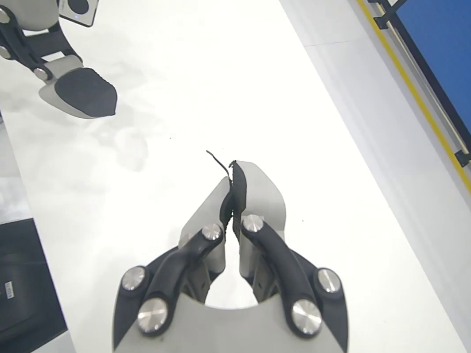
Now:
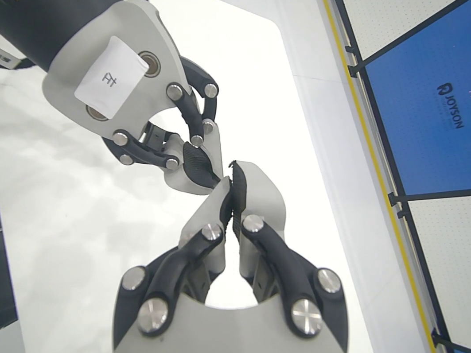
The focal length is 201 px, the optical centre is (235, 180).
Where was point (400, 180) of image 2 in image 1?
[469, 133]
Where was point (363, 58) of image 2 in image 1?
[392, 4]
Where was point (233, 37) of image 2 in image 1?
[227, 15]
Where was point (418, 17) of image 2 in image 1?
out of view
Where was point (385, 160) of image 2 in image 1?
[444, 114]
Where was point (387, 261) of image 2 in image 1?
[468, 232]
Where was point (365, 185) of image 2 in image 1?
[422, 148]
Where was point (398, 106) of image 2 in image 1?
[449, 46]
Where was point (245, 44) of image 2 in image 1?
[241, 19]
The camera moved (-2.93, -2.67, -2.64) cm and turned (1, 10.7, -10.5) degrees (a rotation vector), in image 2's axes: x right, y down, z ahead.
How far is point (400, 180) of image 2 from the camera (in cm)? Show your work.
Match in image 1: (469, 133)
Lens distortion: small
With the camera's turn undone = (469, 133) rotated by (-1, -10.7, 10.5) degrees = (399, 177)
Parallax in y = 177 - 180 = -3 px, too small to triangulate
Estimated depth: about 195.4 cm
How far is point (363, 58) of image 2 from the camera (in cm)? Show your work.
Match in image 1: (392, 4)
Lens distortion: small
With the camera's turn undone = (392, 4) rotated by (-1, -10.7, 10.5) degrees = (361, 55)
Parallax in y = 55 - 58 = -3 px, too small to triangulate
Estimated depth: about 203.7 cm
